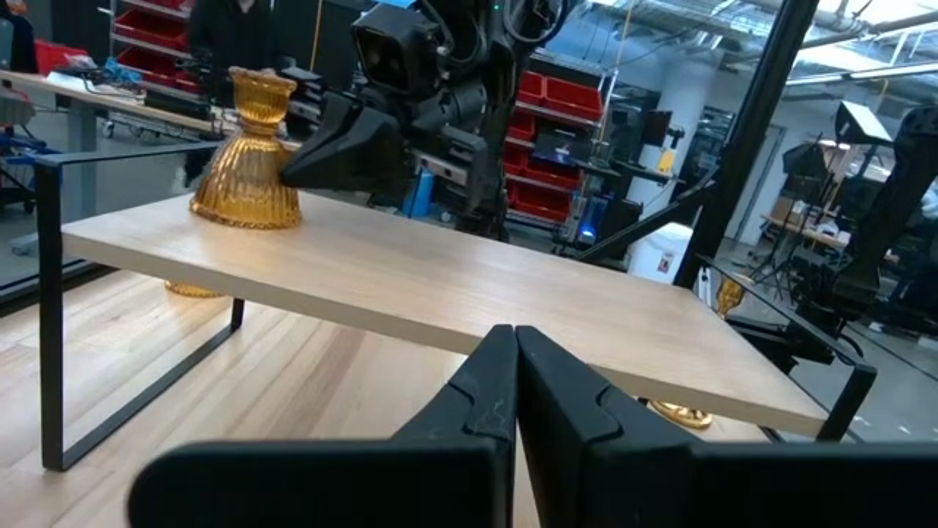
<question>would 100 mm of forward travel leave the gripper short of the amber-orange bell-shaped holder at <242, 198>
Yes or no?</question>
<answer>Yes.</answer>
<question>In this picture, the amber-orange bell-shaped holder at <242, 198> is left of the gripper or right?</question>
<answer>The answer is left.</answer>
